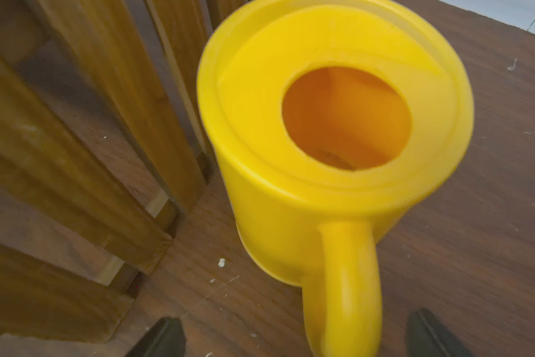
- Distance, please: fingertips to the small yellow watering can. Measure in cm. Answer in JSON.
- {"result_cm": 4.7}
